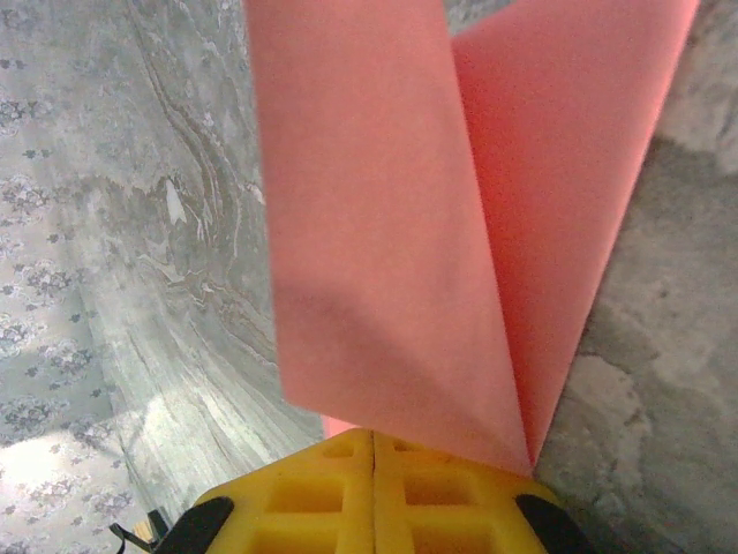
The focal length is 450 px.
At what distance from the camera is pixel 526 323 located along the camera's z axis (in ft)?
0.199

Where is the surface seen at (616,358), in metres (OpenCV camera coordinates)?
(0.029, 0.010, 0.054)

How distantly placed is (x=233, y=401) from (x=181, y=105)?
0.359ft

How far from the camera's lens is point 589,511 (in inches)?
2.42

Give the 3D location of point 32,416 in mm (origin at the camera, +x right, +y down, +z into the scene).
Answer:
(-458, 188, 604)

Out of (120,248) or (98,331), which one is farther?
(98,331)

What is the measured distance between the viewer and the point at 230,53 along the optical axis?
0.367 ft

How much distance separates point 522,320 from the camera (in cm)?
6.1

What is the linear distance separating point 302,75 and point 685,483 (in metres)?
0.078

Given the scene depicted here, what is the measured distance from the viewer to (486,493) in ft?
0.212

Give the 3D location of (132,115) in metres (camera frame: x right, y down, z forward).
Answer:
(-0.105, -0.071, 0.197)

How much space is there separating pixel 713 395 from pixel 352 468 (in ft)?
0.163

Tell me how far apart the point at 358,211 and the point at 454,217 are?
0.017 metres

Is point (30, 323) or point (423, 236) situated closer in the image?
point (423, 236)

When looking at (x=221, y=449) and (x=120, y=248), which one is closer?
(x=221, y=449)

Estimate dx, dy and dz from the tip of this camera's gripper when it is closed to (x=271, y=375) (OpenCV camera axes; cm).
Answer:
(-3.2, -0.5, 4.7)

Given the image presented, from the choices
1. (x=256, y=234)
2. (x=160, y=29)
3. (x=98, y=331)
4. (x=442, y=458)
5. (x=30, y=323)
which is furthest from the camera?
(x=30, y=323)

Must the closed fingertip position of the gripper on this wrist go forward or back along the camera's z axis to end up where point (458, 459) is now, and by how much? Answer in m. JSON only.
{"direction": "back", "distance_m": 0.020}

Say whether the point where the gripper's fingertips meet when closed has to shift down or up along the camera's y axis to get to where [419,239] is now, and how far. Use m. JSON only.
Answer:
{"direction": "up", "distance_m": 0.041}

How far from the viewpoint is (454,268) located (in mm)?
66

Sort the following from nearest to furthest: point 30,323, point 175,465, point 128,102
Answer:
point 128,102 < point 175,465 < point 30,323

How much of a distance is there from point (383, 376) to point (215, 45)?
97 millimetres

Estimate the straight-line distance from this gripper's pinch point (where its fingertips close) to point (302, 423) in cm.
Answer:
4.2

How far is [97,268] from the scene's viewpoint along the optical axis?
1.343ft

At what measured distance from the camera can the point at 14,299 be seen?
590mm

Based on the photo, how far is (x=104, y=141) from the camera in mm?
256
